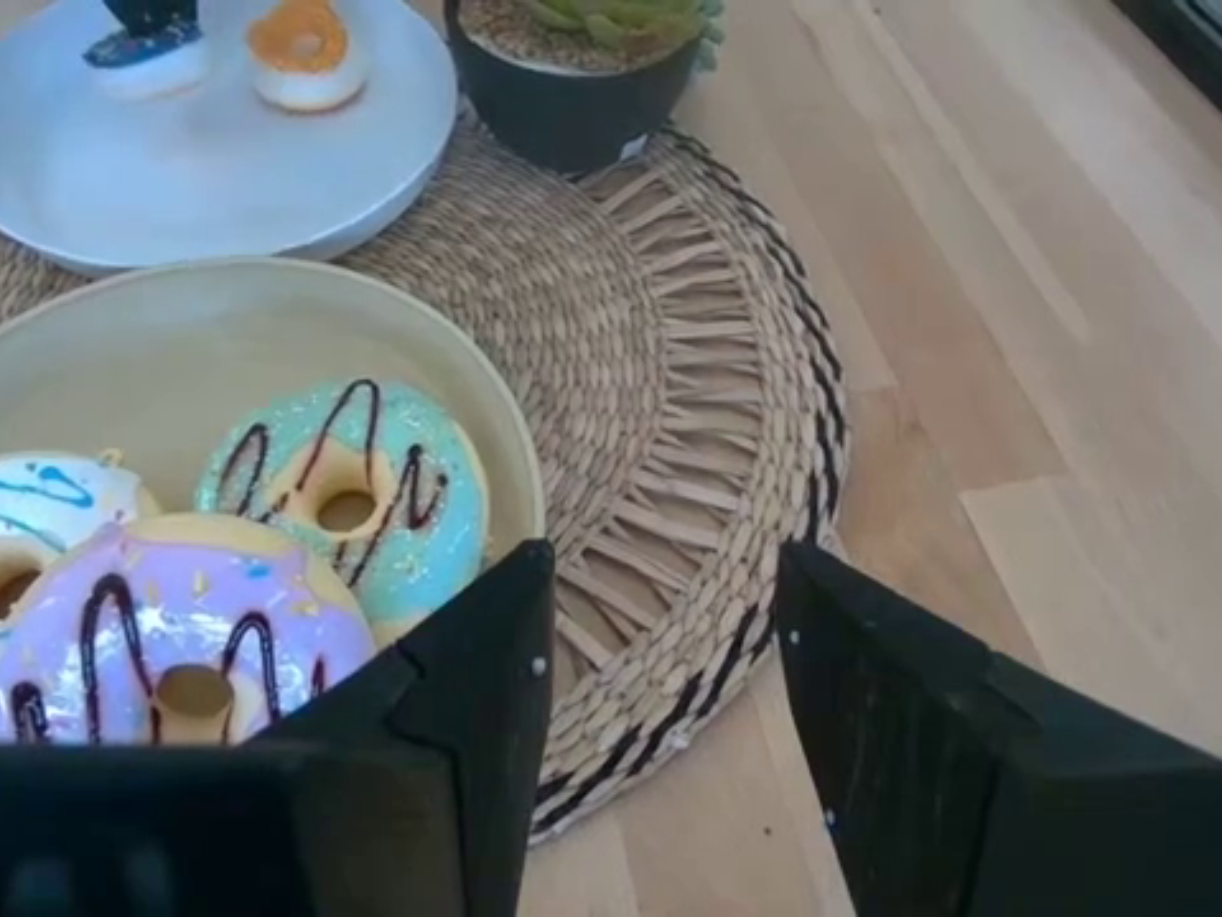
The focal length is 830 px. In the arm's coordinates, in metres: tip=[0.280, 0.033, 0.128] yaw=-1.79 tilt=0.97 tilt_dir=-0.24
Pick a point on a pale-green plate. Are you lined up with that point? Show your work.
Pale-green plate: at (85, 357)
Where the gripper would land if lowered vertically: (618, 827)
Gap right in the image ≈ -0.177 m
Gap up in the image ≈ 0.136 m
Image right, in the arm's axes = (cos(yaw), sin(yaw)) = (cos(-1.79), sin(-1.79)) = (-0.217, -0.976)
Image up, in the arm's axes = (-sin(yaw), cos(yaw)) = (0.976, -0.217)
Move = gap right · image right + gap up · image up = -0.177 · (-0.217, -0.976) + 0.136 · (0.976, -0.217) = (0.171, 0.143) m
Goal = tip + move = (0.280, 0.033) + (0.171, 0.143) = (0.451, 0.176) m
Distance to move = √(0.171² + 0.143²) = 0.223 m
Lined up (within 0.02 m)? 0.223 ≥ 0.02, so no
